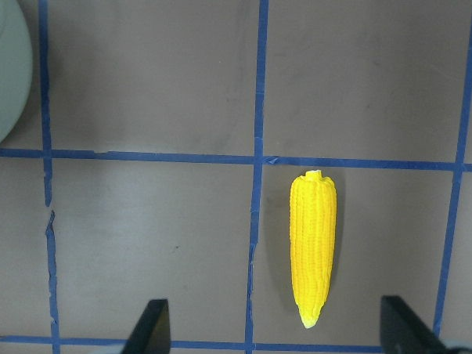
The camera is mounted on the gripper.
* **end-effector offset to the corn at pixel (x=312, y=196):** 2.2 in right / 0.5 in up / 9.0 in forward
